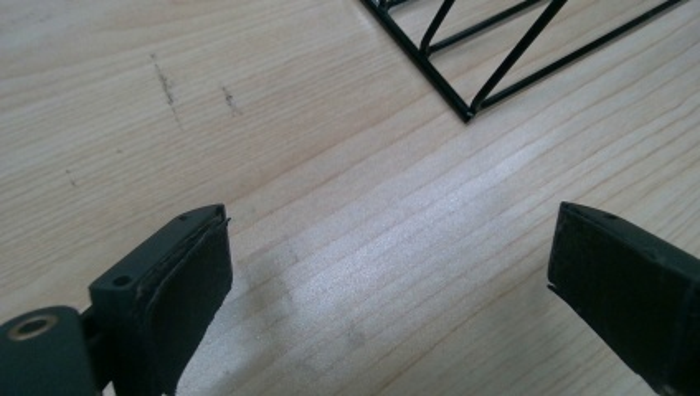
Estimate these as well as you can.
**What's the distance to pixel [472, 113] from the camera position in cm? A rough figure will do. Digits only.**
13

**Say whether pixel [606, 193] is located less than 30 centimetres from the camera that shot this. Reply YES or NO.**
YES

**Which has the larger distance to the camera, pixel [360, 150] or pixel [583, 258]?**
pixel [360, 150]

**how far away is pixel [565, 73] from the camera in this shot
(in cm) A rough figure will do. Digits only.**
14

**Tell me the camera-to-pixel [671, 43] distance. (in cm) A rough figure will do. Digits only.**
15

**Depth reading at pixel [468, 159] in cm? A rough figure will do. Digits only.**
13

